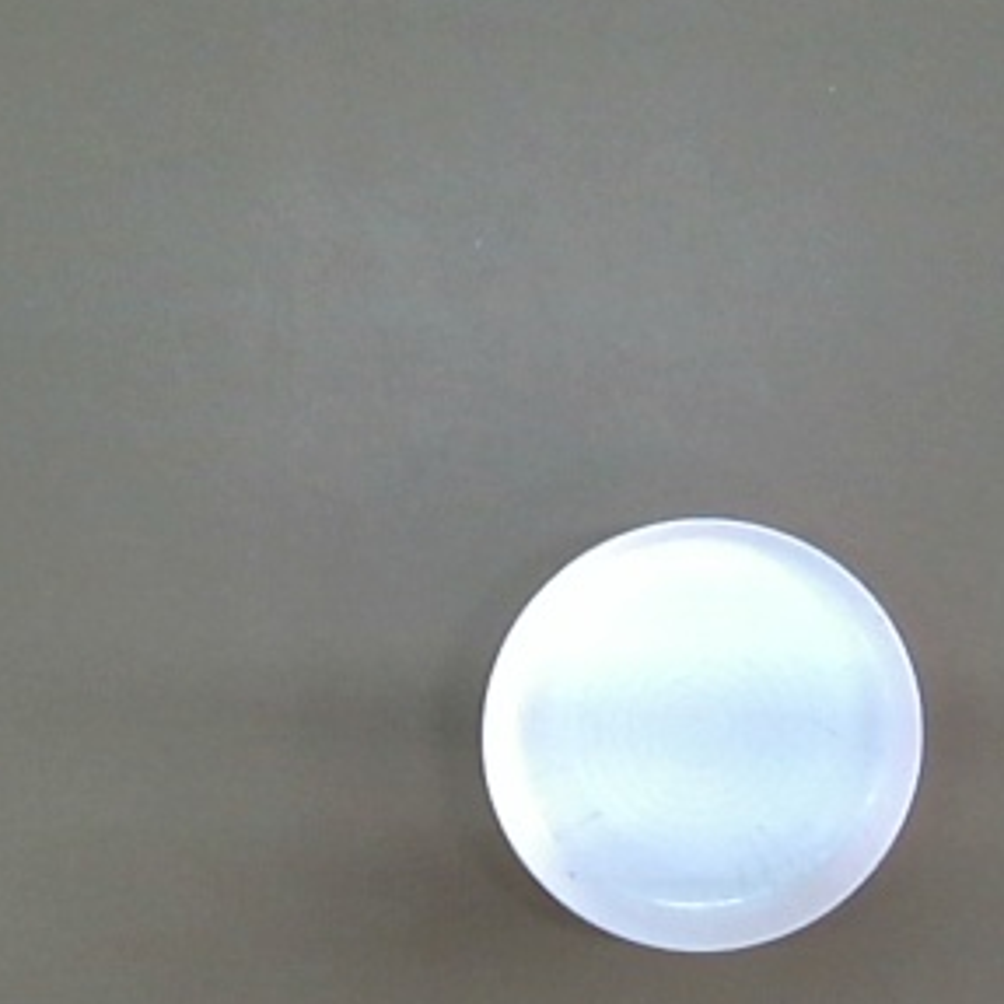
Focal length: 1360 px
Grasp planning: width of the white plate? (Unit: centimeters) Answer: 18.4 cm
